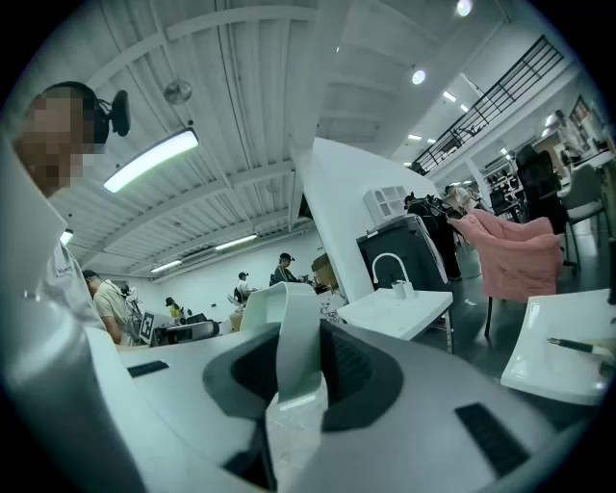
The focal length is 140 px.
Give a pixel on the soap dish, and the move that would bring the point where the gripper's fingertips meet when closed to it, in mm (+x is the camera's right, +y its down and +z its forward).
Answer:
[295, 331], offset (-1, 5, -13)

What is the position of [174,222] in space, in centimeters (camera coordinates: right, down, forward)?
(-258.0, -50.5, 224.1)

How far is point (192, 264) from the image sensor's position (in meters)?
3.874

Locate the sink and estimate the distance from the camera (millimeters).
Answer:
(393, 311), 772 millimeters

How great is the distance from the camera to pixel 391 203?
247.1 cm

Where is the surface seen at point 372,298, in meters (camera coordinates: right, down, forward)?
(0.554, 0.414, 1.125)

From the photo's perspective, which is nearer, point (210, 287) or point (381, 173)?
point (381, 173)

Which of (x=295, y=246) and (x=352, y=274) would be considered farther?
(x=295, y=246)

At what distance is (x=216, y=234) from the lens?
330.6 centimetres

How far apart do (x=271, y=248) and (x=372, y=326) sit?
4.082 meters

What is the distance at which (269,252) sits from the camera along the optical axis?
4466mm

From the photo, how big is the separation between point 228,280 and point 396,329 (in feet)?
15.114

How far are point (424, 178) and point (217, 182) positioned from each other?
15.993ft

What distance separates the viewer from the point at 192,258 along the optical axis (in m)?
3.772

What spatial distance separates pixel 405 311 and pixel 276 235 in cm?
407.9

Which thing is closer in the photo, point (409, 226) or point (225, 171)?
point (409, 226)

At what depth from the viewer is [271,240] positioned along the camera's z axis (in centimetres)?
435.5

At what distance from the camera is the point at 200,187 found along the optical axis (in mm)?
1786

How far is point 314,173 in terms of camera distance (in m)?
1.636
